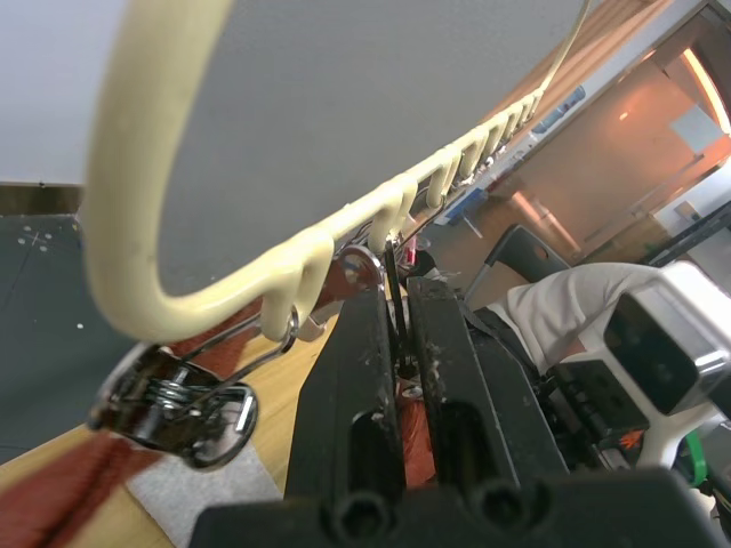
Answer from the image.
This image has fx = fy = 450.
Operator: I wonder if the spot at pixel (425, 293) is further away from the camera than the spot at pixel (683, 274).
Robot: No
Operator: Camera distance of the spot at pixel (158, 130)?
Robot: 0.061 metres
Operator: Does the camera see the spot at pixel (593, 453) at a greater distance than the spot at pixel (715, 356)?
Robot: Yes
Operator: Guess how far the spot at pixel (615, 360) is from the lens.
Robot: 0.186 metres
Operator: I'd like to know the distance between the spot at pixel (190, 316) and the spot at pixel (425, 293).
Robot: 0.043 metres
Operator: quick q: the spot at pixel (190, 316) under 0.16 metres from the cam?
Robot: Yes
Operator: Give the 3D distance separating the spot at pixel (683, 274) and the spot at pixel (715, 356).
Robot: 0.033 metres
